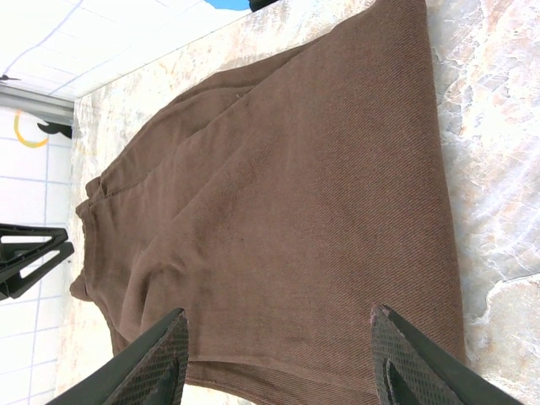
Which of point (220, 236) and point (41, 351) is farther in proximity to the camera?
point (41, 351)

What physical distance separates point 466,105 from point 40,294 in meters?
0.804

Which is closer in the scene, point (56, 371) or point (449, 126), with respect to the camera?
point (449, 126)

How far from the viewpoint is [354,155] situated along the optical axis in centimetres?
20.8

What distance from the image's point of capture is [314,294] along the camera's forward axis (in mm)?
228

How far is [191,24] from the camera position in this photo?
1.103ft

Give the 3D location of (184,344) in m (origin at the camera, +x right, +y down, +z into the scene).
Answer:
(-0.025, 0.039, 0.091)

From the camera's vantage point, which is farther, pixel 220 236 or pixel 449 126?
pixel 220 236

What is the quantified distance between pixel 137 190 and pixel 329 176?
0.882 feet

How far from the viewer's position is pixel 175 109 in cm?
34.4

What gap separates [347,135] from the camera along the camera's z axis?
21.2cm

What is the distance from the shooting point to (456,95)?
18.2cm

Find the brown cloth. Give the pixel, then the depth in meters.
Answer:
[287,186], 0.243 meters

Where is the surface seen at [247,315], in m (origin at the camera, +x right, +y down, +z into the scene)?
(-0.021, 0.089, 0.265)

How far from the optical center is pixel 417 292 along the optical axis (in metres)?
0.178

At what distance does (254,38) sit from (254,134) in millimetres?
99

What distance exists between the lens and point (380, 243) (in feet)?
0.644

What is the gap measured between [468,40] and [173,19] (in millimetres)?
275
